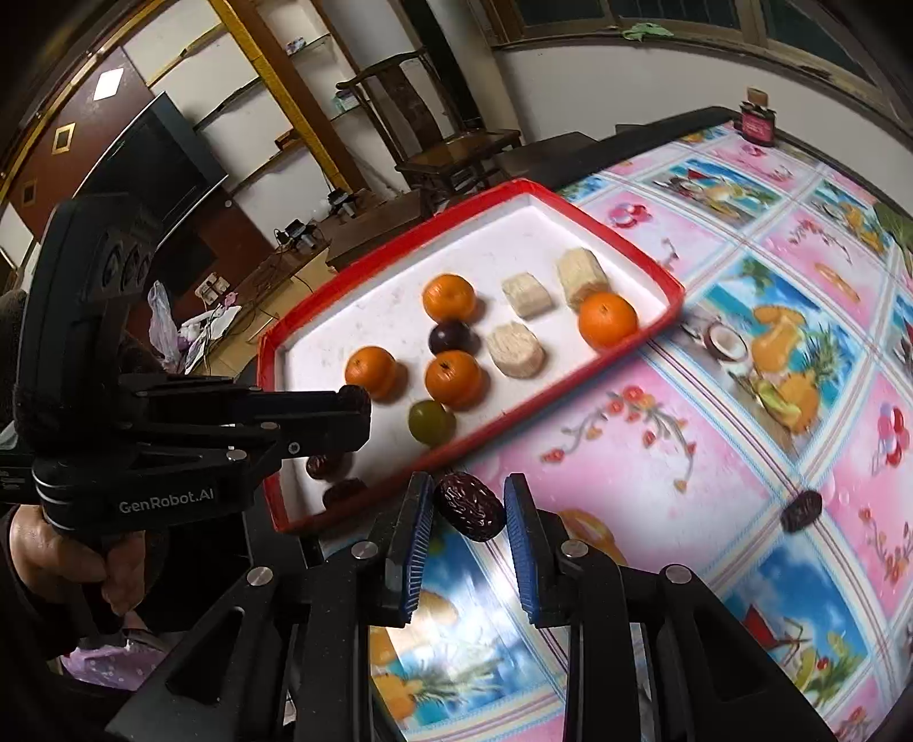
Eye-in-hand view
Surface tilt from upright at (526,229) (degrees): 89
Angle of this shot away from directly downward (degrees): 41
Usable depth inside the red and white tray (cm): 2.5
